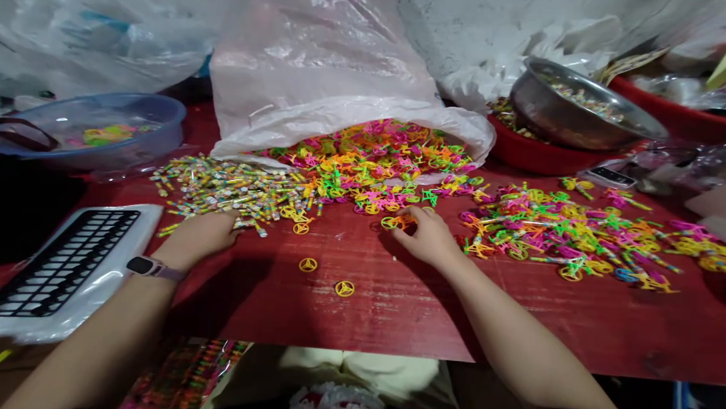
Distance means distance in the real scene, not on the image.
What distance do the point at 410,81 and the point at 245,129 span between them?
1.478ft

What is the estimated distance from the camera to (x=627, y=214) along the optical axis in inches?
21.25

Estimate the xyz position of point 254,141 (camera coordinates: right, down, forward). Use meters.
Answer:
(-0.213, -0.165, 0.449)

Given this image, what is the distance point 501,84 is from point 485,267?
0.761m

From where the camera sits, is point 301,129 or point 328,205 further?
point 328,205

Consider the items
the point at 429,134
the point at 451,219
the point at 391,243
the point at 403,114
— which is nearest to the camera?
the point at 403,114

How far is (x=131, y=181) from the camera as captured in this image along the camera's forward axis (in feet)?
1.790

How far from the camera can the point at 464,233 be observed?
0.480 metres

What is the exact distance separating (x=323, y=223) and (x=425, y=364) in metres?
0.364

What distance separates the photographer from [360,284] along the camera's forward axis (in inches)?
15.43

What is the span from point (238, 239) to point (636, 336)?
0.687 meters

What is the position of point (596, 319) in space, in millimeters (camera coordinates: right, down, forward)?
(371, 241, 380)

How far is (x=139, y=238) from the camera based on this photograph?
425 millimetres

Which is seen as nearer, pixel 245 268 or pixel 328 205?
pixel 245 268

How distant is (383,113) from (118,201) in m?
0.645

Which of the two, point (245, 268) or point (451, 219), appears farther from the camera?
point (451, 219)

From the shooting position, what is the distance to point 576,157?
1.796 ft

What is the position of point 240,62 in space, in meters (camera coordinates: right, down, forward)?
(-0.291, -0.447, 0.536)

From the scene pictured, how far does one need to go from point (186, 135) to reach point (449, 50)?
1.048 m

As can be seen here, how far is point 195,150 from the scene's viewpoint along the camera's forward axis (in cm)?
63.2

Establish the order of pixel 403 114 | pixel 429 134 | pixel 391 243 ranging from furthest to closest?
pixel 429 134, pixel 391 243, pixel 403 114

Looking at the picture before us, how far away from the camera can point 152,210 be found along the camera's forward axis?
460 mm

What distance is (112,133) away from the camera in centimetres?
65.2
